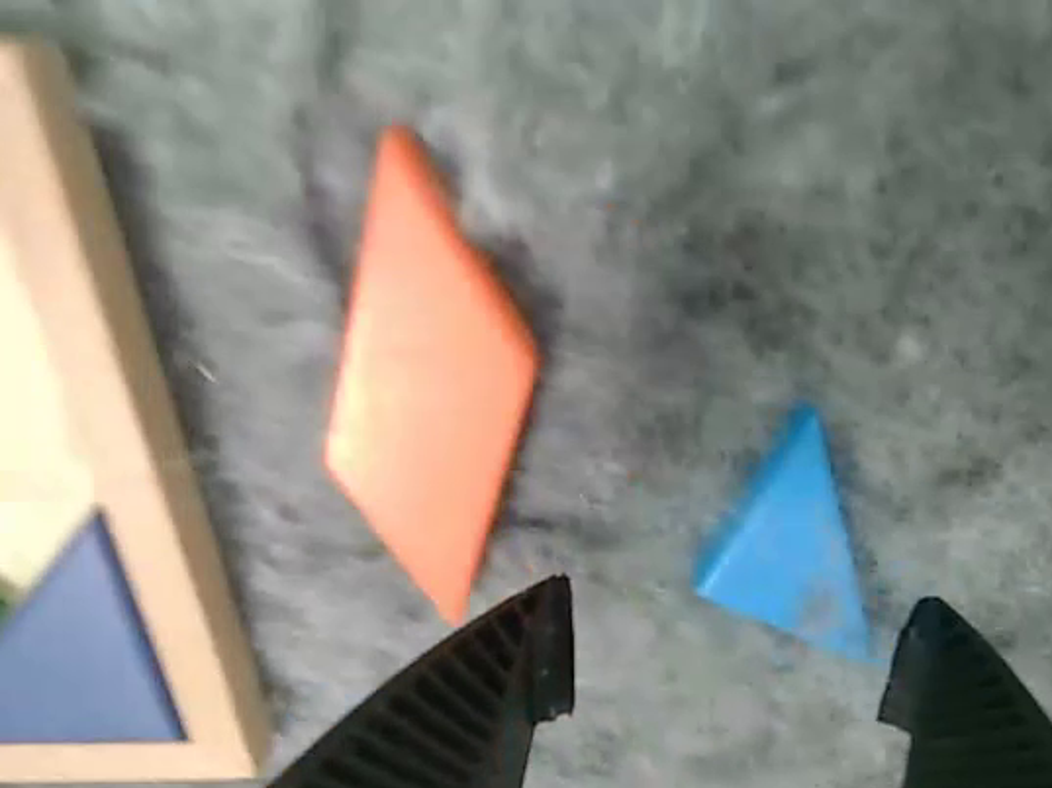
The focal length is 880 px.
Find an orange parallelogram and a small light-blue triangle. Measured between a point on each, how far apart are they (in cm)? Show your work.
Orange parallelogram: pixel (428, 383), depth ≈ 12.0 cm
Small light-blue triangle: pixel (788, 540), depth ≈ 13.3 cm
Offset across the image ≈ 5.6 cm
Depth offset = 13.3 − 12.0 = 1.3 cm
Straight-line distance = √(offset across the image² + depth offset²) = √(5.6² + 1.3²) = 5.7 cm
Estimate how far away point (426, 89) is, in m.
0.109
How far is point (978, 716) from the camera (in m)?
0.100
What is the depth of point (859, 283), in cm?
12.2
